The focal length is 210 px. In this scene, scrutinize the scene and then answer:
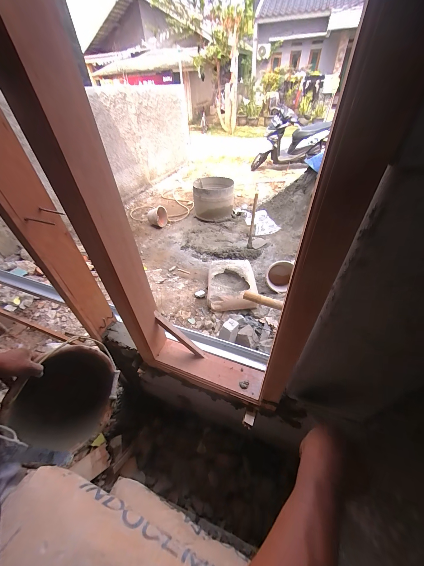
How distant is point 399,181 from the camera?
22.5cm

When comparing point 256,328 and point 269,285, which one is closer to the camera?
point 256,328

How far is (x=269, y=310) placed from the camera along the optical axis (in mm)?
1707

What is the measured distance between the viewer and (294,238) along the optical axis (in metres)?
2.726

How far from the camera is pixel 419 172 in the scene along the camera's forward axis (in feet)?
0.674

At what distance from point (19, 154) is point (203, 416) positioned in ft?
4.100

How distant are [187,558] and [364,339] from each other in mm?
470

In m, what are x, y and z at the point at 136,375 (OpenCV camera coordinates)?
(-0.393, 0.480, 1.108)

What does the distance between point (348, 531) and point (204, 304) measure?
4.673ft

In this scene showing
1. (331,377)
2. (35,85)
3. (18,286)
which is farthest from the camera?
(18,286)

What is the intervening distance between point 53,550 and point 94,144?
67.0cm

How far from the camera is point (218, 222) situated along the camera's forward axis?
288.0cm

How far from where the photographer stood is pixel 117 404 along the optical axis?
119.8 centimetres

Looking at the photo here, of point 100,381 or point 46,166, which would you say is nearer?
point 46,166

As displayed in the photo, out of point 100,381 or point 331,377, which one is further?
point 100,381

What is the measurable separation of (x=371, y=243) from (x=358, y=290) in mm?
84

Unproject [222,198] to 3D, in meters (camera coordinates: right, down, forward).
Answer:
(0.128, -1.066, 2.694)

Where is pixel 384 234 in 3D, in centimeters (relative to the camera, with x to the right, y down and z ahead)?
(19.8, -5.6, 24.6)

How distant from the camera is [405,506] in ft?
1.258

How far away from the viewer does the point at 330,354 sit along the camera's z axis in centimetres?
44.1

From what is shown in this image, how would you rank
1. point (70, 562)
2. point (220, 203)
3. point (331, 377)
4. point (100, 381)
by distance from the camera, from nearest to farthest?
point (70, 562)
point (331, 377)
point (100, 381)
point (220, 203)

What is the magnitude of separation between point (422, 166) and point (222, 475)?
120.9cm

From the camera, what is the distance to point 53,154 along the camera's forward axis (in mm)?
343
